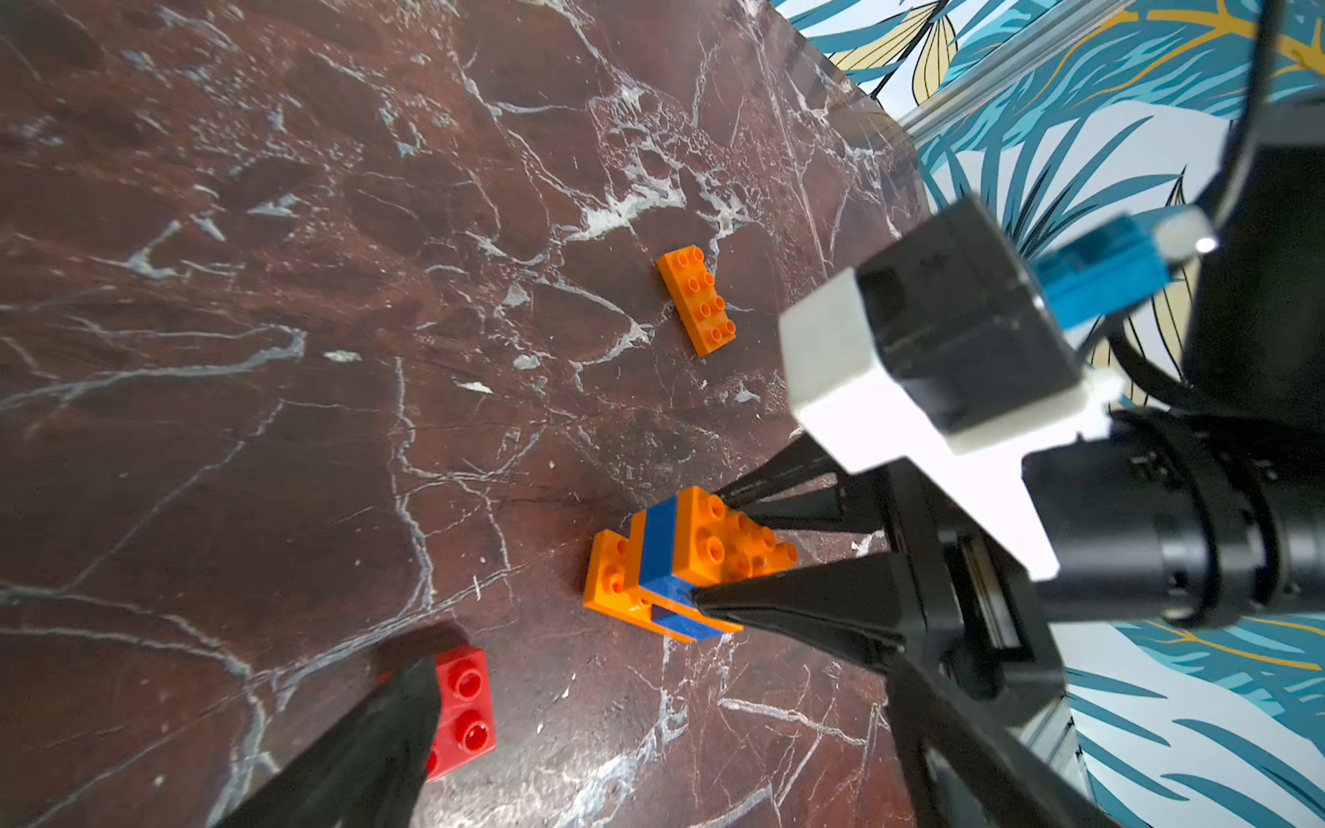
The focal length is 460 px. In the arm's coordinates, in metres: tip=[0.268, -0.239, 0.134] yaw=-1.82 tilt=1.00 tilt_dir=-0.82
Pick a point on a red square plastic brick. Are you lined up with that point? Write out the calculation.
Red square plastic brick: at (466, 731)
Spot straight below the gripper: (464, 628)
Error right in the image ≈ -0.003 m
Error up in the image ≈ -0.029 m
Image right, in the arm's axes = (cos(yaw), sin(yaw)) = (cos(-1.82), sin(-1.82)) = (-0.247, -0.969)
Image up, in the arm's axes = (-sin(yaw), cos(yaw)) = (0.969, -0.247)
Move = error right * image right + error up * image up = -0.003 * (-0.247, -0.969) + (-0.029) * (0.969, -0.247) = (-0.027, 0.010) m
New position = tip + move = (0.268, -0.239) + (-0.027, 0.010) = (0.241, -0.229) m
Length of the move = sqrt((-0.027)^2 + 0.010^2) = 0.029 m
Lined up (within 0.02 m)? 0.029 >= 0.02, so no
